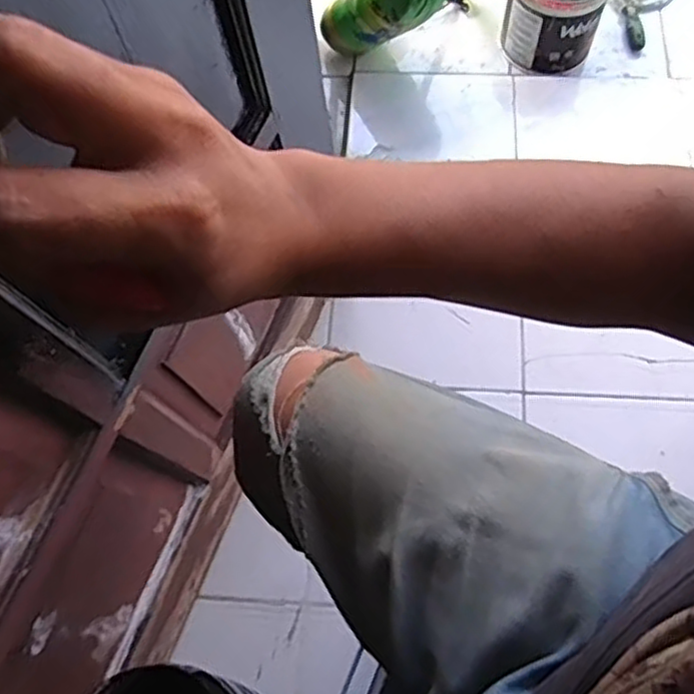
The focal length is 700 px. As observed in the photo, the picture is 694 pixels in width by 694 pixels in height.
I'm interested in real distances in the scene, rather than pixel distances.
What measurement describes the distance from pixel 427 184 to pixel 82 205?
0.443 feet

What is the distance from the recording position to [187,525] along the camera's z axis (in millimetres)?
843

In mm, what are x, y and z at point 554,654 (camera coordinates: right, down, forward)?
(116, 169, 408)

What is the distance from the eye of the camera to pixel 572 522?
0.432 metres

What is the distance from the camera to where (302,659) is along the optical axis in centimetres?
95.0

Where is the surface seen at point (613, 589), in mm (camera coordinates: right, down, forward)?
(153, 137, 413)

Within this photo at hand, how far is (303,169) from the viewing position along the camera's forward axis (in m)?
0.242

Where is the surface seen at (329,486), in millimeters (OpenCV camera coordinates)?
(-11, 95, 508)

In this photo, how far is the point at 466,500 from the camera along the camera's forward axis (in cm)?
45.2

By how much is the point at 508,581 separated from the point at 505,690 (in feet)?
0.181

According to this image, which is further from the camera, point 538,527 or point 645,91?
point 645,91

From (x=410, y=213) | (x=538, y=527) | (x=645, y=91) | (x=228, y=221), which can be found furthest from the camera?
(x=645, y=91)

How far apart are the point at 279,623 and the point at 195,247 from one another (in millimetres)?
869

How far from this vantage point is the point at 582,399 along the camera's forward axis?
101.6 centimetres

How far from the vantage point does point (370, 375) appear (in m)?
0.538

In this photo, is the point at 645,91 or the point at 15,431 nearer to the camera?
the point at 15,431

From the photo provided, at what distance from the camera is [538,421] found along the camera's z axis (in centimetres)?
104.6

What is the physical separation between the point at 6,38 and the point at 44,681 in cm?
62.2

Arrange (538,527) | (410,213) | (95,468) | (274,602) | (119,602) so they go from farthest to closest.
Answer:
(274,602)
(119,602)
(95,468)
(538,527)
(410,213)

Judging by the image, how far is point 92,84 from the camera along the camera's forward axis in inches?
6.10

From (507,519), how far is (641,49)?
1.144 metres

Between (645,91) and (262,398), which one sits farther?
(645,91)

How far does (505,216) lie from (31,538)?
427 mm
